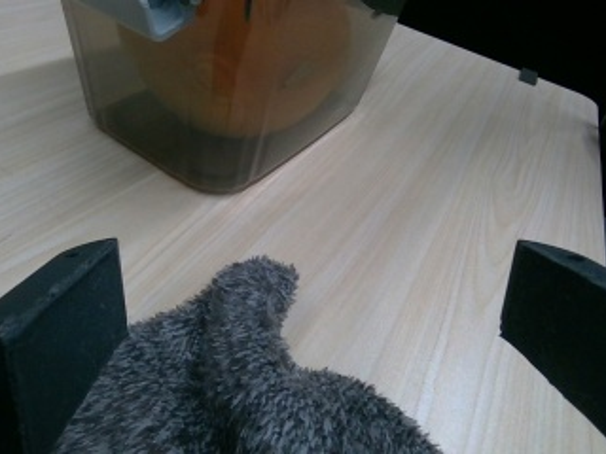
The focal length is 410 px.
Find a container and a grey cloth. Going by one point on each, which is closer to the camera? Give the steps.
Container: at (222, 80), depth ≈ 18.9 cm
Grey cloth: at (201, 390), depth ≈ 14.1 cm
Comparison: 14.1 < 18.9
Closer: grey cloth
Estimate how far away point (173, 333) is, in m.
0.160
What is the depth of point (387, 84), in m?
0.407
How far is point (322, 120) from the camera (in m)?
0.295
